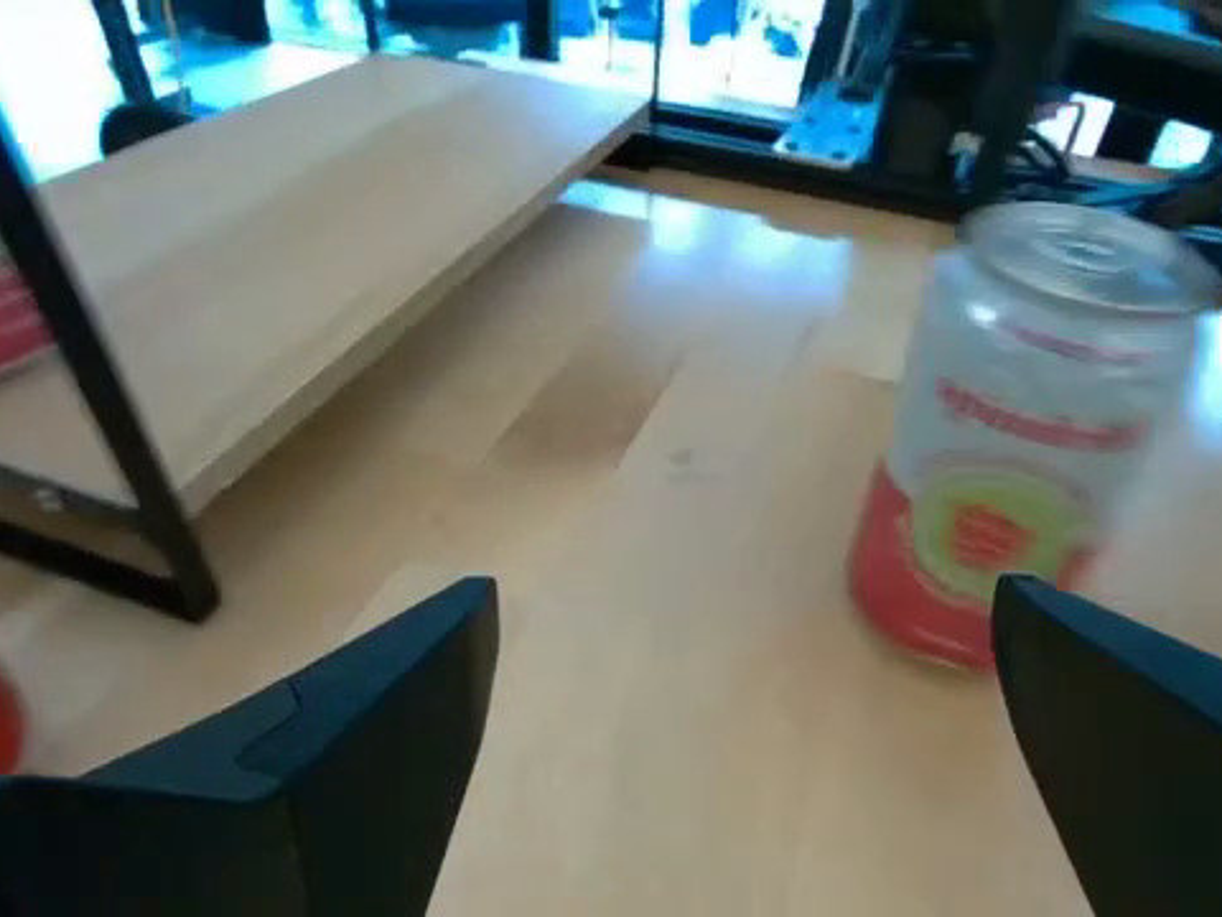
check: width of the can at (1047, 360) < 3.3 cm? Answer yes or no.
no
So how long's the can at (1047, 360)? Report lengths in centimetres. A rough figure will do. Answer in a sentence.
The span of the can at (1047, 360) along its longest direction is 13 cm.
